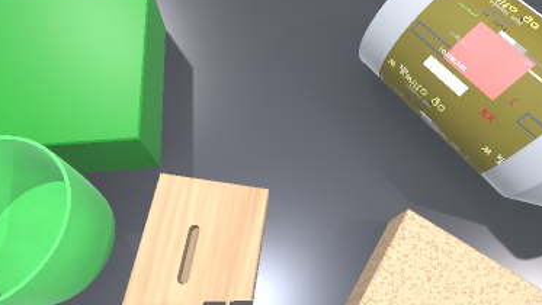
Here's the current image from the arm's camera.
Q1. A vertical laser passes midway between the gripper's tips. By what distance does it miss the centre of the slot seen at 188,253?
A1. 0.03 m

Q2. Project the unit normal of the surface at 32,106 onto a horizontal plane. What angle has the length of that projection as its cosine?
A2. 90 deg

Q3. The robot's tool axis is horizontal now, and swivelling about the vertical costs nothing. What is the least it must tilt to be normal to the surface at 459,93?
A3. 26 deg

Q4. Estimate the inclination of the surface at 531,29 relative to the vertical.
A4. 88 deg

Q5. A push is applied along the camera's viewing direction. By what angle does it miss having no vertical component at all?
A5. 67 deg

